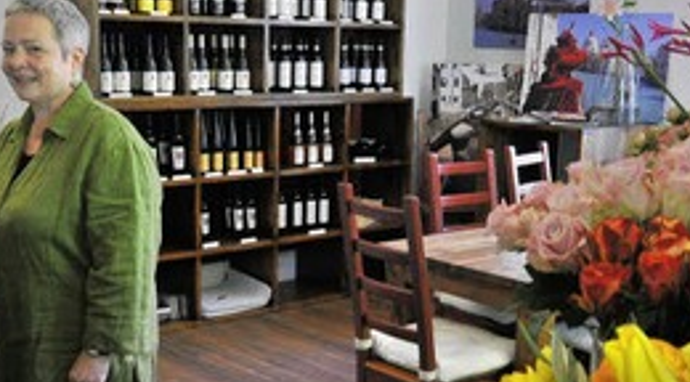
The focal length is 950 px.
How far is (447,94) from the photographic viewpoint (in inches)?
238

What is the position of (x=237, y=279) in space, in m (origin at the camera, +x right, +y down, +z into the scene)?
(-0.61, 0.51, 5.57)

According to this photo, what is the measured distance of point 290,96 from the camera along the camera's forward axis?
17.0ft

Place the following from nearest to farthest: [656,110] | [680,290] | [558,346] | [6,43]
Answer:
[558,346], [680,290], [6,43], [656,110]

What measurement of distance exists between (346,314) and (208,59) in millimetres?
1565

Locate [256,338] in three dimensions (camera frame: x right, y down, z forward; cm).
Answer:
(-44, 75, 489)

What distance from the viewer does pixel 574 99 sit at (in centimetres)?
534

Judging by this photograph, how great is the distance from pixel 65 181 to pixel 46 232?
114mm

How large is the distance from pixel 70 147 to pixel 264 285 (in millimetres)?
3456

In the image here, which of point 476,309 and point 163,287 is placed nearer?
point 476,309

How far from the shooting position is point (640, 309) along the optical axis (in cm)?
84

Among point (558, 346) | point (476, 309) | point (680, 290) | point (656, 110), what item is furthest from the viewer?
point (656, 110)

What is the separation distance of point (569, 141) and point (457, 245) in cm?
214

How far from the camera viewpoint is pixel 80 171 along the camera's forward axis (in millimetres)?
2097

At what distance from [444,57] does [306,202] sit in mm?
1500

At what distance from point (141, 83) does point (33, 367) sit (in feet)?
9.23

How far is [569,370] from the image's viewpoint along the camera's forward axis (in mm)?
653

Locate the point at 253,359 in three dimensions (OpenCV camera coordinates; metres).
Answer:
(-0.43, 0.80, 4.57)

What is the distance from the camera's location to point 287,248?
19.1 ft

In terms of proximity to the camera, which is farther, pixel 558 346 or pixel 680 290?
pixel 680 290

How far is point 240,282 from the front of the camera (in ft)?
18.2

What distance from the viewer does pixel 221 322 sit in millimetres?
5126
